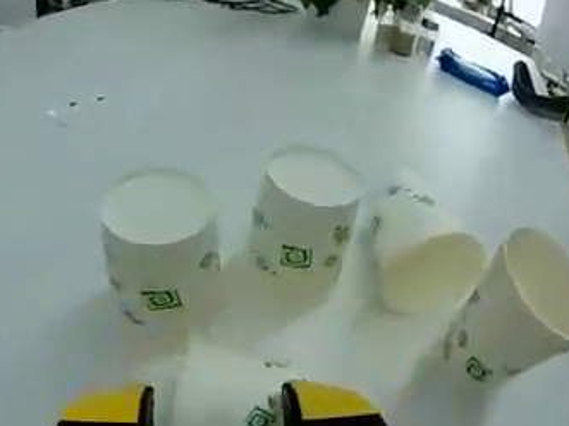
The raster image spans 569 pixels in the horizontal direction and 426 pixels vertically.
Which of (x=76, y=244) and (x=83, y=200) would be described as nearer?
(x=76, y=244)

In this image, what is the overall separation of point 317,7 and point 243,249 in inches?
24.38

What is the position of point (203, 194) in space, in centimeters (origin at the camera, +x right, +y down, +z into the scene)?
(-3.8, -0.9, 16.9)

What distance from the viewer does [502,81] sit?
68.4 cm

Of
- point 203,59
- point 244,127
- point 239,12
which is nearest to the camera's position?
point 244,127

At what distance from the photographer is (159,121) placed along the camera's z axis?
36.8 cm

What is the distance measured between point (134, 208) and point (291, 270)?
92mm

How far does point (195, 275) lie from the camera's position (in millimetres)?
164

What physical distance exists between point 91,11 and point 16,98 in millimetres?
544

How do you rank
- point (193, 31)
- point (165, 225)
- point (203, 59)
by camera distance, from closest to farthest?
point (165, 225) < point (203, 59) < point (193, 31)

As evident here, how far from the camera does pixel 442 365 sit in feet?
0.712

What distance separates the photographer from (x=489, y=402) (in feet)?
0.656

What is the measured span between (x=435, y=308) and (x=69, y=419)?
239 mm

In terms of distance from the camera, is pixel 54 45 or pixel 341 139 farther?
pixel 54 45

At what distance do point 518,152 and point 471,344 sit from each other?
1.476 feet

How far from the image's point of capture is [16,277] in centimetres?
20.0

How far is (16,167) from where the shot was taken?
0.281 m

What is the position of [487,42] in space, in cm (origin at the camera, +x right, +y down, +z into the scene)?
(96.4, -75.9, 135.3)

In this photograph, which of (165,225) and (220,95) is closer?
(165,225)

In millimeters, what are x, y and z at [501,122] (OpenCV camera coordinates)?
(402, -160, 568)

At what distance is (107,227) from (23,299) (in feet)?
0.383

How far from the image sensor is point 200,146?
1.127ft

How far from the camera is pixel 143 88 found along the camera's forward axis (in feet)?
1.389
